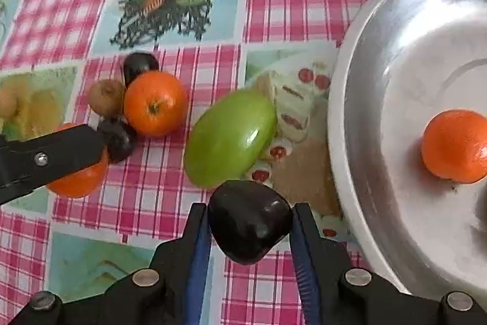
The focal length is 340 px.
Q: With one ping from a sonar on the camera, would it pick up the echo off the dark plum before the one off the big green fruit near (x=230, y=136)?
A. yes
B. no
A: A
Q: If the kiwi were pushed to the left in the image, would it end up nearer the photo's centre?
A. no
B. yes
A: A
Q: After a horizontal flip of this frame, like a selfie preview, where would the kiwi appear: left or right?
A. left
B. right
A: B
Q: Would the lens need a shorter focus distance for the dark plum than for the big green fruit near (x=230, y=136)?
A. yes
B. no
A: A
